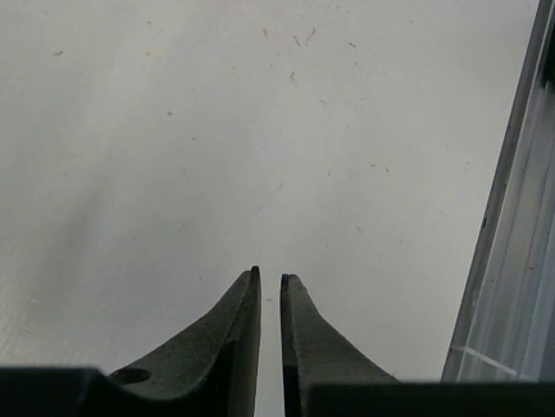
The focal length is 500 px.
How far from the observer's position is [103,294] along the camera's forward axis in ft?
0.987

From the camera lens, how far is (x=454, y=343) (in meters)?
0.408

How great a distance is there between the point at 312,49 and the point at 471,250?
219 mm

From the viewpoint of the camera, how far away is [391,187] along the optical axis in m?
0.409

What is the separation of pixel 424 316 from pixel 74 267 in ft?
0.870

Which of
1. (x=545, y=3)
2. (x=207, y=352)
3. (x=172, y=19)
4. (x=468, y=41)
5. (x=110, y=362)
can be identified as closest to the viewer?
(x=207, y=352)

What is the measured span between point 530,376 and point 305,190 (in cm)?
26.6

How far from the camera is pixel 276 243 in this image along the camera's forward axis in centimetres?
35.6

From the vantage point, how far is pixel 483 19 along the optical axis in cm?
49.8

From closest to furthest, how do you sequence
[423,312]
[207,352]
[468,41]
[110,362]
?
[207,352] → [110,362] → [423,312] → [468,41]

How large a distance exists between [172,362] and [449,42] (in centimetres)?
46.4

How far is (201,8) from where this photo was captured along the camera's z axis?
14.37 inches

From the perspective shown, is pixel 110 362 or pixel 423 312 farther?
pixel 423 312

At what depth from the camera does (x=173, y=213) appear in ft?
1.077

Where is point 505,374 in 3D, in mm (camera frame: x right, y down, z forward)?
(197, 143, 422)

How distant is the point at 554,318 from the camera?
0.459m

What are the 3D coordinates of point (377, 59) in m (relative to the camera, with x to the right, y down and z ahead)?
(0.085, -0.126, 0.427)

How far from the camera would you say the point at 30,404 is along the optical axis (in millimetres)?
33

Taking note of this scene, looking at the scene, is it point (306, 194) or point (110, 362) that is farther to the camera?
point (306, 194)

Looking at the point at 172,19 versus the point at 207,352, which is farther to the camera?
the point at 172,19

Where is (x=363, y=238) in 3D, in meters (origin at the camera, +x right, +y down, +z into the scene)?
(0.067, 0.023, 0.388)

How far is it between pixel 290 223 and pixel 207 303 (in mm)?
83

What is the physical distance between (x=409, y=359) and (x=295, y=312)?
30.8 centimetres
